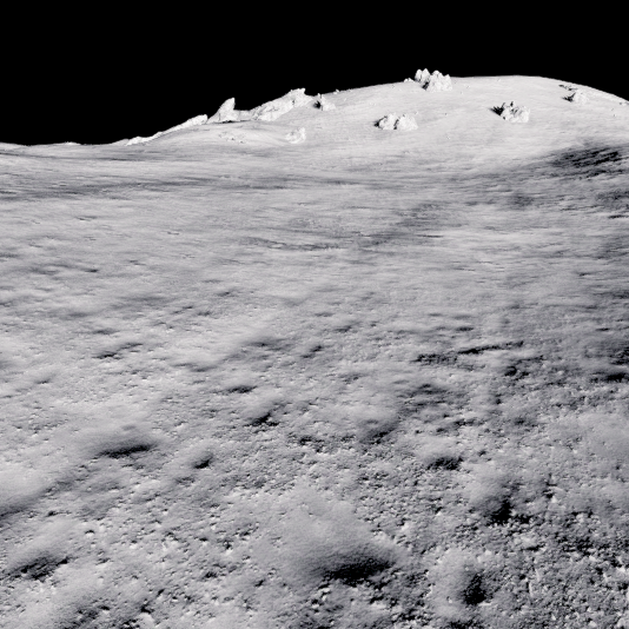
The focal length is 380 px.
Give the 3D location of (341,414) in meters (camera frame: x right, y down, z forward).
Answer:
(0.51, 1.92, 7.23)

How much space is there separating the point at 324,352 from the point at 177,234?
421 inches

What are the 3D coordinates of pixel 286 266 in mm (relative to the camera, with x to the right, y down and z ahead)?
(-1074, -1823, 14488)

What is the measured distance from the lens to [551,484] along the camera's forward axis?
5820 mm

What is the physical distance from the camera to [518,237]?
1988cm

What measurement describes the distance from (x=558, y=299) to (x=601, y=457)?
7.56 metres

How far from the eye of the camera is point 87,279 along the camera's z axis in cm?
1182

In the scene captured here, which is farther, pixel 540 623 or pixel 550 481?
pixel 550 481

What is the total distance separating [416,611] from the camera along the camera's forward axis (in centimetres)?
420

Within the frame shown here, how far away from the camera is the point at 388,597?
14.2 ft

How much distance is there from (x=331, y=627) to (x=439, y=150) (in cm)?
6978

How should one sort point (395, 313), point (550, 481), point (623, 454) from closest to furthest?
point (550, 481) < point (623, 454) < point (395, 313)

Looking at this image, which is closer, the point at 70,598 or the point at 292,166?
the point at 70,598

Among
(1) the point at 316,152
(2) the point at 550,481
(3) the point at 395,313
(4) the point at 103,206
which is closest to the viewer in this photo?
(2) the point at 550,481

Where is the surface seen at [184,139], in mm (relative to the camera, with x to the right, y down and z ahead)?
(-20933, -28034, 60863)

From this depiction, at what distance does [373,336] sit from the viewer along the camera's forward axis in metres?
10.1

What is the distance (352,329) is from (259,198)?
58.6 ft

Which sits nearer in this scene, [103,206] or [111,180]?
[103,206]

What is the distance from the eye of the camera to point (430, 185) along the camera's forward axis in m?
38.6

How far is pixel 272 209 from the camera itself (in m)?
22.9

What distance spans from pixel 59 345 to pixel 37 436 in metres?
2.94

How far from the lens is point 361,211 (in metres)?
24.6

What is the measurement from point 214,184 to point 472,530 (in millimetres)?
29127
